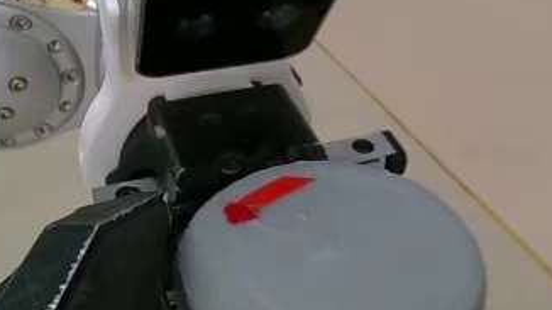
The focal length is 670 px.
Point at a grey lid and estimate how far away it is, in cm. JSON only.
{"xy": [331, 265], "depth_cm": 9.9}
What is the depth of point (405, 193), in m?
0.12
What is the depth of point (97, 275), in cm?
7.2
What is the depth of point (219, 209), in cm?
11.2
